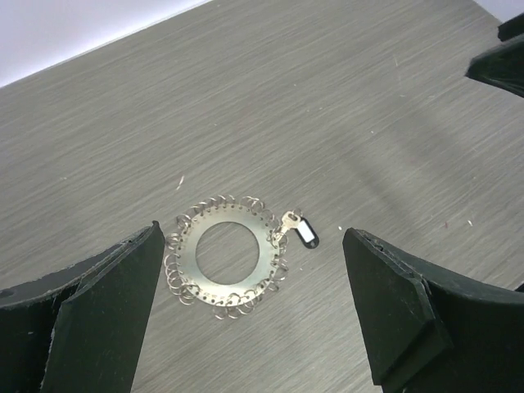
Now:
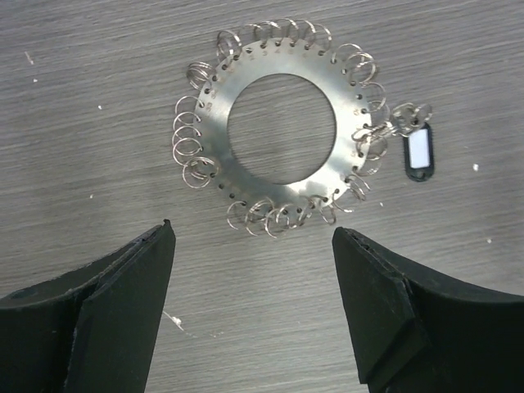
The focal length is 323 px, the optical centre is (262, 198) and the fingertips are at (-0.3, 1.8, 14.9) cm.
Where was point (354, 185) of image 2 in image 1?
[280, 264]
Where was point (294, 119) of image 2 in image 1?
[232, 244]
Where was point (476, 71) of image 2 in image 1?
[313, 184]
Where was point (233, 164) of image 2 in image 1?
[207, 282]
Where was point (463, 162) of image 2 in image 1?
[332, 228]
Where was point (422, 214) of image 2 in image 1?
[326, 265]
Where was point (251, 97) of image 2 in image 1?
[205, 241]
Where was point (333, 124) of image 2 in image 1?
[254, 238]
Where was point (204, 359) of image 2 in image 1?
out of view
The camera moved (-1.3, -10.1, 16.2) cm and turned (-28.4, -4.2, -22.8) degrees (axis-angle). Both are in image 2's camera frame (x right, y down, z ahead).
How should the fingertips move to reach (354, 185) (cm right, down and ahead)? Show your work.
Match in image 1: (280, 264)
Lens distortion: small
With the camera's turn undone = (280, 264) rotated by (28.4, 4.2, 22.8) degrees = (309, 111)
Parallax in y = 111 − 185 = -74 px
Pixels from centre = 111 − 198 = -87 px
Depth = (focal length × move down − pixels from centre × move ahead) ÷ parallax = (323 × (-10.1) − (-87) × 16.2) ÷ (-74) = (-3262.3 − (-1409.4)) ÷ (-74) = -1852.9 ÷ (-74) = 25.0 cm
Right of the camera = (x − centre x) × depth ÷ focal length = (354 − 262) × 25.0 ÷ 323 = 7.1 cm
Down from the camera = (y − centre y) × depth ÷ focal length = (185 − 198) × 25.0 ÷ 323 = -1.0 cm
Offset = (right, down, depth) − fingertips = (7.1, -1.0, 25.0) − (-0.3, 1.8, 14.9) = (7.4, -2.8, 10.1) cm
Would the fingertips close on that exact spot? no
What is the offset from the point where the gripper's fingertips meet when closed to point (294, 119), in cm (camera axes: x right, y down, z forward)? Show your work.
Match in image 1: (232, 244)
Lens distortion: small
With the camera's turn undone = (232, 244) rotated by (28.4, 4.2, 22.8) degrees = (272, 71)
Parallax in y = 71 − 119 = -48 px
Pixels from centre = 71 − 198 = -127 px
Depth = (focal length × move down − pixels from centre × move ahead) ÷ parallax = (323 × (-10.1) − (-127) × 16.2) ÷ (-48) = (-3262.3 − (-2057.4)) ÷ (-48) = -1204.9 ÷ (-48) = 25.1 cm
Right of the camera = (x − centre x) × depth ÷ focal length = (294 − 262) × 25.1 ÷ 323 = 2.5 cm
Down from the camera = (y − centre y) × depth ÷ focal length = (119 − 198) × 25.1 ÷ 323 = -6.1 cm
Offset = (right, down, depth) − fingertips = (2.5, -6.1, 25.1) − (-0.3, 1.8, 14.9) = (2.8, -7.9, 10.2) cm
Would the fingertips close on that exact spot? no
